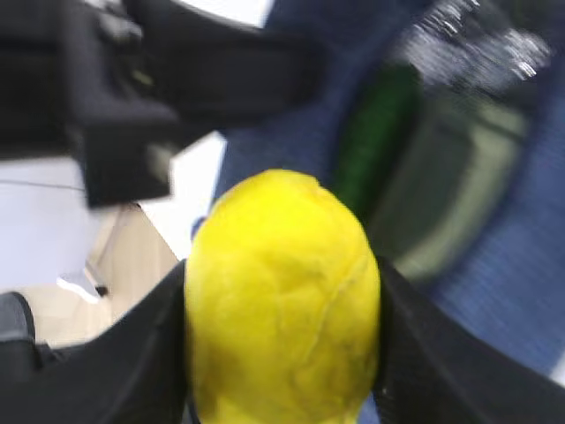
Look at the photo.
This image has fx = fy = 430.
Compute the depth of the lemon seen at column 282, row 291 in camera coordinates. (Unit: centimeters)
9.0 centimeters.

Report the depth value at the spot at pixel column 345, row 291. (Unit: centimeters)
9.3 centimeters.

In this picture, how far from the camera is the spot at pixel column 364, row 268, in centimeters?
9.7 centimeters.

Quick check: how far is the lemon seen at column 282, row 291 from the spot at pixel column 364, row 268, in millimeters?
20 millimeters.

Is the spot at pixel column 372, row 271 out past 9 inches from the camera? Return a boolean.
False

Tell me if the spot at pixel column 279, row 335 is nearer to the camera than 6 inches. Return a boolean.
True

